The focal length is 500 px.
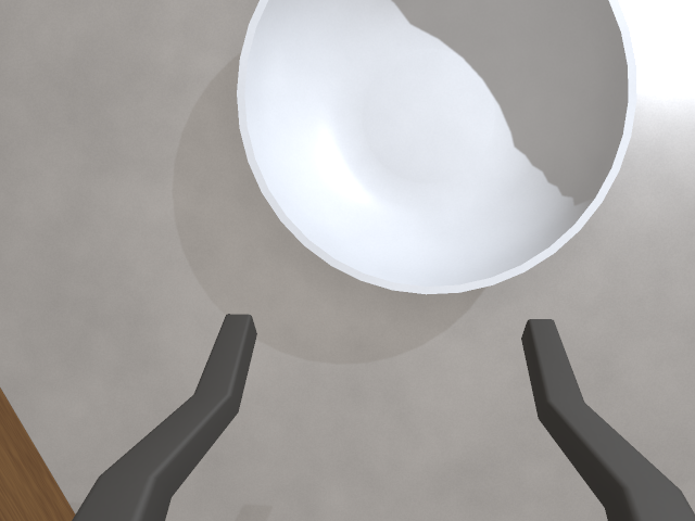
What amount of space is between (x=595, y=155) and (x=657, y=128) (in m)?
0.050

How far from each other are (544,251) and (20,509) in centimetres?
136.7

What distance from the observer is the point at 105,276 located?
24.6 cm

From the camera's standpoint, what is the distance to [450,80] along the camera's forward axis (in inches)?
8.57

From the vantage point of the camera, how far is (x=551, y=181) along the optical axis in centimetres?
20.4

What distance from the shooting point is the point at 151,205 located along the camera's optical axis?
24.1 cm

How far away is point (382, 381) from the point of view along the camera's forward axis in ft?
0.776

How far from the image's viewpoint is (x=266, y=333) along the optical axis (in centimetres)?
24.0

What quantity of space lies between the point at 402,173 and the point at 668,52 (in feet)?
0.415

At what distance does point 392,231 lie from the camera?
21.8 cm

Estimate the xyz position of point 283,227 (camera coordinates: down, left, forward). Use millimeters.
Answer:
(-15, 29, 235)

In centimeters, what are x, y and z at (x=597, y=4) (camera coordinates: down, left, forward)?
(-9.4, -9.2, 18.0)

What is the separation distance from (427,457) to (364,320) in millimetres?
72

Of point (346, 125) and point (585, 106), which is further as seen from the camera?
point (346, 125)

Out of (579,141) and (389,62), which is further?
(389,62)

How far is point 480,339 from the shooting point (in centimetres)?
23.0

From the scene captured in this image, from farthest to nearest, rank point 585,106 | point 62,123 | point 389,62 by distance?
point 62,123 > point 389,62 > point 585,106
